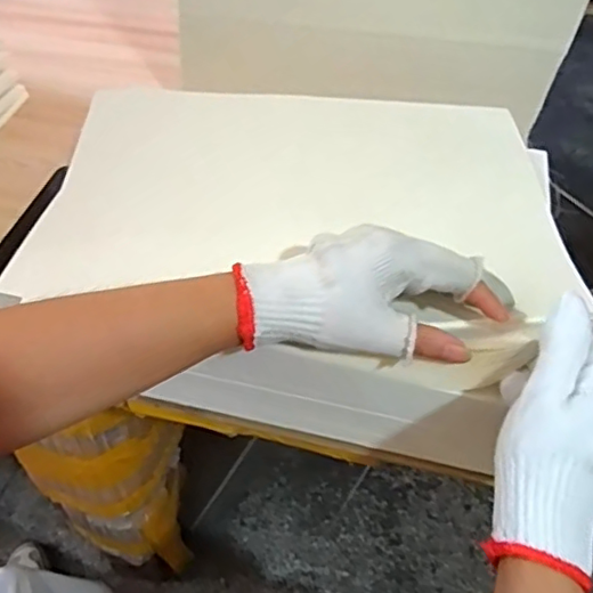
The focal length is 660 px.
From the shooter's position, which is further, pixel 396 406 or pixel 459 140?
pixel 459 140

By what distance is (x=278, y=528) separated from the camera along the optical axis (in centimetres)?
124.2

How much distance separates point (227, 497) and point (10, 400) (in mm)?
965

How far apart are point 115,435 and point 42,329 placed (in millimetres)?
376

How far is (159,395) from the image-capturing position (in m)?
0.48

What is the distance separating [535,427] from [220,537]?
98.7 centimetres

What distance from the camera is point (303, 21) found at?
2.024 feet

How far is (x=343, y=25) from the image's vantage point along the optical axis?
0.62 meters

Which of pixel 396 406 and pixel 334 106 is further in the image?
pixel 334 106

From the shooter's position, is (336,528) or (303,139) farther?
(336,528)

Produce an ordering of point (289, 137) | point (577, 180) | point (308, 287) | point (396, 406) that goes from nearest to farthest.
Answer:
point (308, 287) < point (396, 406) < point (289, 137) < point (577, 180)

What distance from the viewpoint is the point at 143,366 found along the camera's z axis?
37.3cm

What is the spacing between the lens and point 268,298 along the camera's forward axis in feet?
1.24

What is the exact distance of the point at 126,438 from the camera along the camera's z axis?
71.6cm

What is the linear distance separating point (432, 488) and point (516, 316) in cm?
95.6

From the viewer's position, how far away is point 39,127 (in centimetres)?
69.9

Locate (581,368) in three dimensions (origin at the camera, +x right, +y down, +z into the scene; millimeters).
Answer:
(152, 39, 357)

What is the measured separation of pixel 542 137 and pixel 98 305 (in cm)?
168.1

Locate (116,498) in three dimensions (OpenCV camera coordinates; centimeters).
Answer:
(-22.1, 24.9, 79.9)

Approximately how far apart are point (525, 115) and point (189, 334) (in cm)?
44.3

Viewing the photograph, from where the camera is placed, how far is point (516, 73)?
62.5 cm

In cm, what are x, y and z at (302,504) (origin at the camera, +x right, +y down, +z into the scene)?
(1.2, 40.0, 126.2)

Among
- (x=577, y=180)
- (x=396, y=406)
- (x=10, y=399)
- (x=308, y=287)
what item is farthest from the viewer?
(x=577, y=180)
